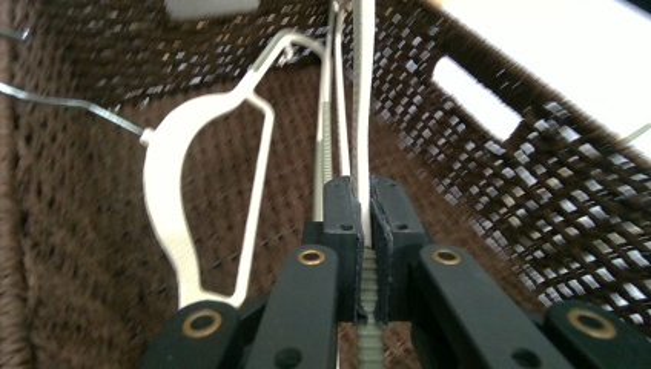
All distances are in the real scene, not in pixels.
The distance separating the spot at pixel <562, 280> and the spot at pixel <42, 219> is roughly 28.9 cm.
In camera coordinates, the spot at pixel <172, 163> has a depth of 17.9 cm.
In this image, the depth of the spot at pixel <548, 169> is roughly 20.5 cm.
